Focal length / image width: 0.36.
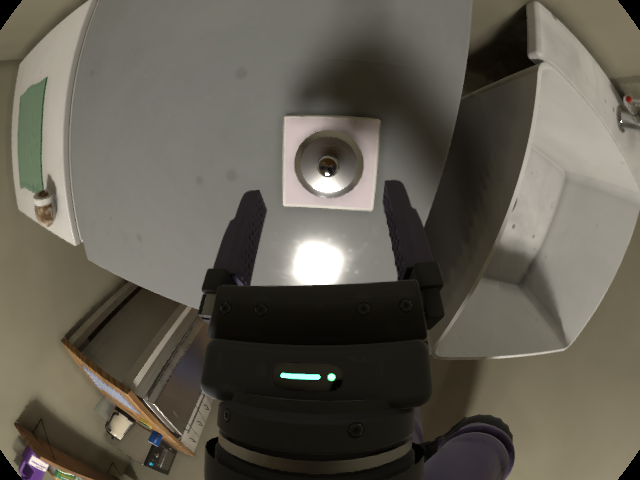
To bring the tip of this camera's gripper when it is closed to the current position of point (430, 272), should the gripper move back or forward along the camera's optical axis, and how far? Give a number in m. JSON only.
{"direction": "back", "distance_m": 0.049}

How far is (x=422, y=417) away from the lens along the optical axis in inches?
46.15

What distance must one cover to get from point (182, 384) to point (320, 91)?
143.8 centimetres

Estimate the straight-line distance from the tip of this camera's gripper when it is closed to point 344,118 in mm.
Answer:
116

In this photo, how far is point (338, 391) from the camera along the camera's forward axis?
51mm

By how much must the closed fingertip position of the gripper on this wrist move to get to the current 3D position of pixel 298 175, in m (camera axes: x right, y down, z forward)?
(-0.022, -0.037, 0.090)

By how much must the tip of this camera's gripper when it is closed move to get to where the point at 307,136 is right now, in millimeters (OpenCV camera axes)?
(-13, -74, 79)

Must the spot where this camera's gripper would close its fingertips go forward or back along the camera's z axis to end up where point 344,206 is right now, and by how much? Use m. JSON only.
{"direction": "forward", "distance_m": 0.105}

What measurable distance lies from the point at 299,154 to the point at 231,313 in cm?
17.6

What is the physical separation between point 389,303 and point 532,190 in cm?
75.3

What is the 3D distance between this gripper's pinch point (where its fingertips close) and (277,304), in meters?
0.076

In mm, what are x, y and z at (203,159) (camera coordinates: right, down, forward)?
(-132, -91, 227)

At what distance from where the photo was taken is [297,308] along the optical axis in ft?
0.222

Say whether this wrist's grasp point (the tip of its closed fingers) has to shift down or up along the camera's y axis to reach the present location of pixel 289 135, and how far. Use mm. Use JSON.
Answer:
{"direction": "up", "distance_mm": 76}

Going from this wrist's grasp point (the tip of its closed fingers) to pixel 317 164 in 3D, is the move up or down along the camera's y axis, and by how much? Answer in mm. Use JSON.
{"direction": "up", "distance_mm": 41}

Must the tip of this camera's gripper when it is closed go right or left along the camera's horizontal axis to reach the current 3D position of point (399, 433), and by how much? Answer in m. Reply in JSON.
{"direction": "right", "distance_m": 0.018}

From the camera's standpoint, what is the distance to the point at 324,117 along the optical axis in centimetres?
19.8

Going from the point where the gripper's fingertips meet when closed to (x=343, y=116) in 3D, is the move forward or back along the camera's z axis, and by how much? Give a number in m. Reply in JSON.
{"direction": "forward", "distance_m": 0.070}

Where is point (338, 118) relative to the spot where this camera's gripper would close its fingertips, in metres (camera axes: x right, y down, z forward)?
(0.016, -0.090, 0.070)

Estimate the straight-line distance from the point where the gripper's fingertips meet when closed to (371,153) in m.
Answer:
0.111
